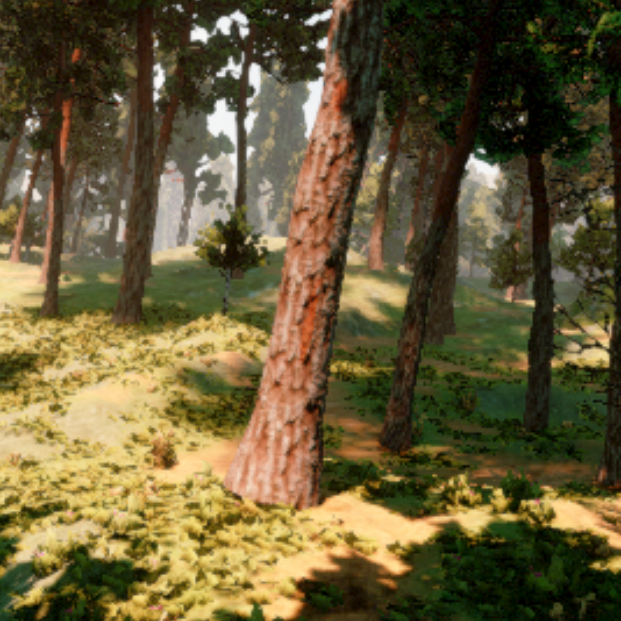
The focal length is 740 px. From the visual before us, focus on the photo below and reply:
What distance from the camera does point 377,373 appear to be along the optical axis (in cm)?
3042

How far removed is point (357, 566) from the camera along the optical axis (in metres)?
11.3

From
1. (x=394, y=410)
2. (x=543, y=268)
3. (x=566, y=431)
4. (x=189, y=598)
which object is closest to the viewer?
(x=189, y=598)

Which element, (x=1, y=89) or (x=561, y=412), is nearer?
(x=561, y=412)

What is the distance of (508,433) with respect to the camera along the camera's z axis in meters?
24.7

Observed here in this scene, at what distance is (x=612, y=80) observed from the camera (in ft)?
54.2

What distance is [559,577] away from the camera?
34.6ft

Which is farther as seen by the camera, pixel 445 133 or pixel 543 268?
pixel 543 268

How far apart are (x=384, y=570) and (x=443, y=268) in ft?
102

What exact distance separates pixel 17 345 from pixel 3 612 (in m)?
23.5

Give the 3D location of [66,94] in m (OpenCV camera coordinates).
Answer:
(-13.61, -12.04, 38.76)

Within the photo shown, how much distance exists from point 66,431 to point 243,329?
47.3 ft

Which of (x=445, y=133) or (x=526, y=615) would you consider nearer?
(x=526, y=615)

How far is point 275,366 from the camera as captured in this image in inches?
513

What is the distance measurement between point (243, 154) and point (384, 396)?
26052 mm

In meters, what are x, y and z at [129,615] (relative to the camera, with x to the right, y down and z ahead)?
(-2.32, 3.73, 9.51)

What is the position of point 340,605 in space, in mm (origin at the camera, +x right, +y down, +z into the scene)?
(285, 3653, 10051)

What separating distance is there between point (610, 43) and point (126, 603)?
13.9 meters

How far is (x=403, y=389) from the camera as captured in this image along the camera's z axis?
67.6 feet

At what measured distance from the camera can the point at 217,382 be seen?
2366cm

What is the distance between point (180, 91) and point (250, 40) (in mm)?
5681

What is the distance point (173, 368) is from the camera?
75.8 feet

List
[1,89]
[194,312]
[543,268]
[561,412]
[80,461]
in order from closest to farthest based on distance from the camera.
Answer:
[80,461], [543,268], [561,412], [194,312], [1,89]
